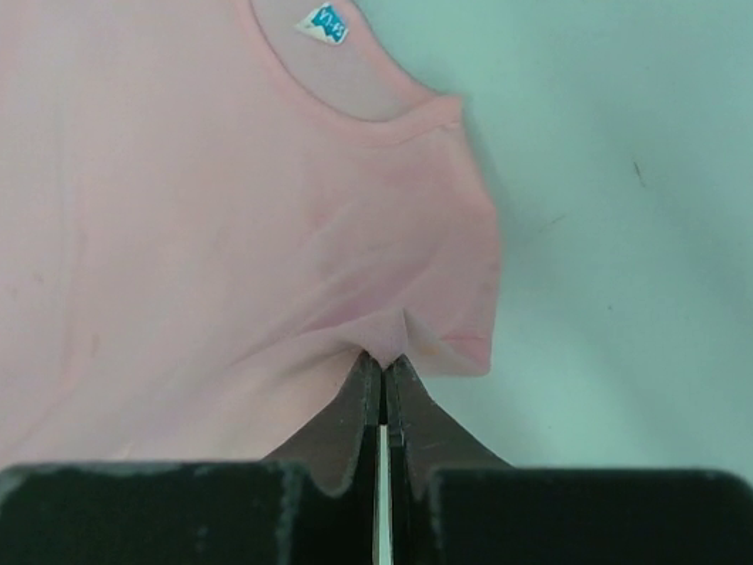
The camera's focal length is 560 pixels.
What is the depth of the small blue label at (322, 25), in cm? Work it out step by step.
Physical size ≈ 2.4 cm
Edge pixels: (311, 13), (338, 44)
Size in pixels = √((338 - 311)² + (44 - 13)²) = 41 px
Depth = focal length · physical size / size in pixels = 560 · 2.4 / 41 = 32.8 cm
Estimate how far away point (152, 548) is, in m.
0.031
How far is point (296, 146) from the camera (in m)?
0.326
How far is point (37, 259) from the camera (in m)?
0.413
